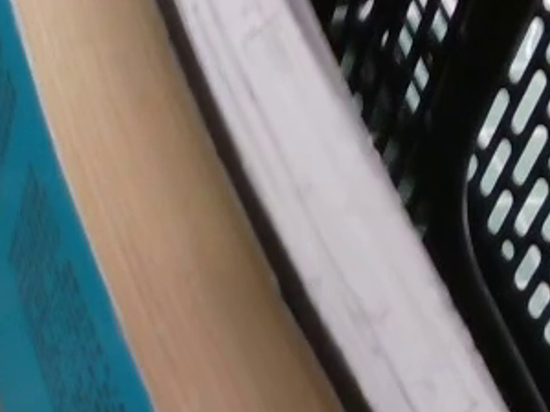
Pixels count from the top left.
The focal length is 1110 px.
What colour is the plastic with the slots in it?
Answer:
Black
Which one is less deep in the scene, pixel (528, 356) or the cream page block @ (184, 249)? Answer in JSON.
Answer:
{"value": "cream page block @ (184, 249)"}
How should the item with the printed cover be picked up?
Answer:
Grip it firmly across its thickness so that the cover and pages stay closed together.
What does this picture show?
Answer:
A close-up of what look like the page edges of two thick books, one tan and one whitish, with a blue printed cover on the left and a black slotted plastic surface on the right.
